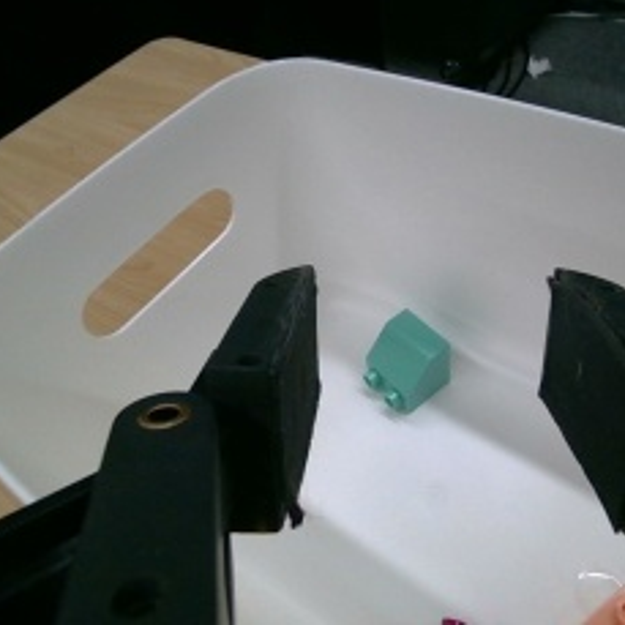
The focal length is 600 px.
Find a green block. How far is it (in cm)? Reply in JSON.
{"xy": [408, 361], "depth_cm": 28.4}
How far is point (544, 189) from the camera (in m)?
0.222
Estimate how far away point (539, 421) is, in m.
0.281
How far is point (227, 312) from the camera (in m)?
0.289
